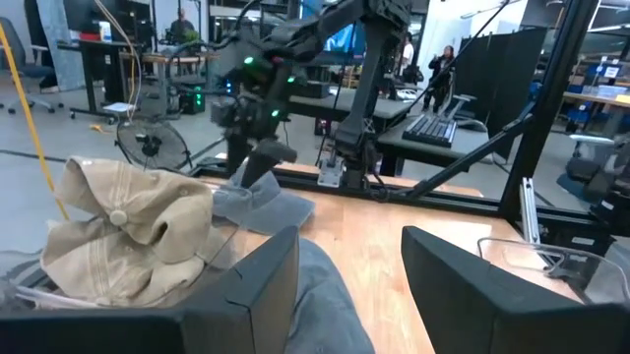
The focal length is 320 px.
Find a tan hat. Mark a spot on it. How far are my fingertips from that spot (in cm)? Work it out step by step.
Where the fingertips would meet: at (347, 235), depth ≈ 11.0 cm
Tan hat: at (123, 259), depth ≈ 32.4 cm
Ahead = object depth - fingertip depth = 32.4 - 11.0 = 21.4 cm
Right of the fingertips ≈ -20.9 cm
Down from the fingertips ≈ 6.2 cm
Total distance = √(ahead² + right² + down²) = √(21.4² + (-20.9)² + 6.2²) = 30.5 cm
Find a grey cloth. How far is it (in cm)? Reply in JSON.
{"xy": [327, 332], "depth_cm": 32.0}
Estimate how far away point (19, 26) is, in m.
4.149
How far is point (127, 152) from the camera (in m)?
2.511
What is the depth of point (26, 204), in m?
2.121
